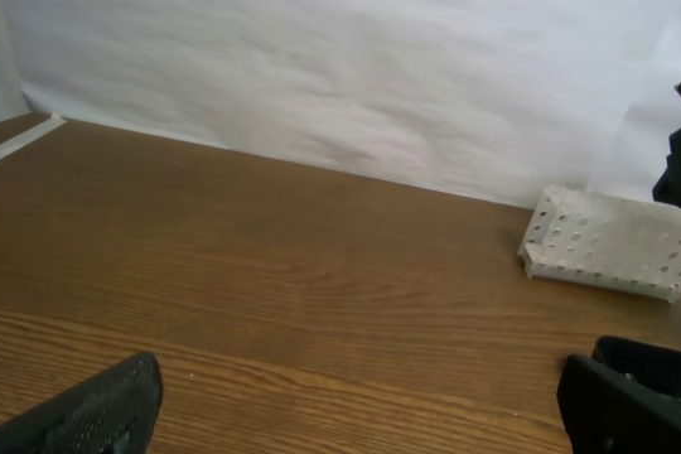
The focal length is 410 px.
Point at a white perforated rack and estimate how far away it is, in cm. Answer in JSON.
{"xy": [608, 241], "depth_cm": 45.1}
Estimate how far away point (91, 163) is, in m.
0.54
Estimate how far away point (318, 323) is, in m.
0.36
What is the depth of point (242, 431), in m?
0.26
